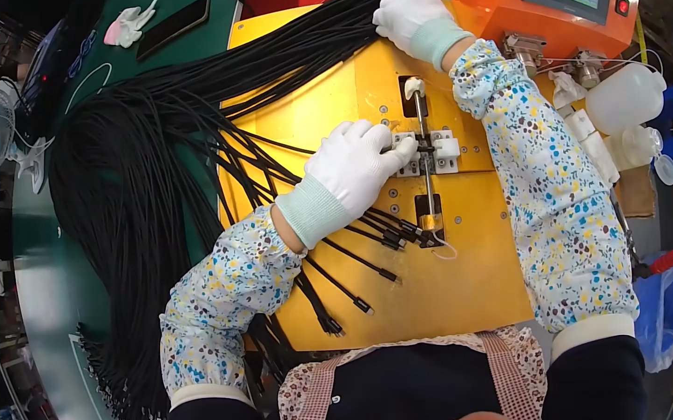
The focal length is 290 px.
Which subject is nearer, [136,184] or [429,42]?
[429,42]

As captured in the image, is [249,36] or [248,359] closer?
[248,359]

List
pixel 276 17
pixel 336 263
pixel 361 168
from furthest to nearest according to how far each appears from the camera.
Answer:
pixel 276 17 > pixel 336 263 > pixel 361 168

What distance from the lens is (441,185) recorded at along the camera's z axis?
31.1 centimetres

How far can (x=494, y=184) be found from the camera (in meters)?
0.30

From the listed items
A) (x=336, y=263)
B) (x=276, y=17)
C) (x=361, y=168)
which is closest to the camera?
(x=361, y=168)

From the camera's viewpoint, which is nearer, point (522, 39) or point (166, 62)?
point (522, 39)

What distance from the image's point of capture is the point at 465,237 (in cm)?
30.2

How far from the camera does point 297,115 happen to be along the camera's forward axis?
1.111ft

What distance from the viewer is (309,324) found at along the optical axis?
0.31 m

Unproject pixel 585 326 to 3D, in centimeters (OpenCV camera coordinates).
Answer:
(17.8, 8.5, 13.5)

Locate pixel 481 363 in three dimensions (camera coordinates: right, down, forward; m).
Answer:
(0.131, 0.144, 0.212)

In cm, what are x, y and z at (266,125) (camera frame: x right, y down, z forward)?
(-9.0, -10.6, 34.1)

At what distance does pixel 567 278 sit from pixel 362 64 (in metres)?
0.33

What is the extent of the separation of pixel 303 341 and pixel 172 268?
0.19 m

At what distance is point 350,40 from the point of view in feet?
1.08

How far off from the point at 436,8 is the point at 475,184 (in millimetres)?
213

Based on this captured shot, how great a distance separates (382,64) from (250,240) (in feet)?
0.87

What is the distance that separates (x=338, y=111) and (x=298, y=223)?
15.8 centimetres

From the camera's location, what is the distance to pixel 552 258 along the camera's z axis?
0.632ft

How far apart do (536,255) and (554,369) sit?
0.381ft

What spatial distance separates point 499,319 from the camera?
0.29 m

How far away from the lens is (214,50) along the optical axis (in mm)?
360
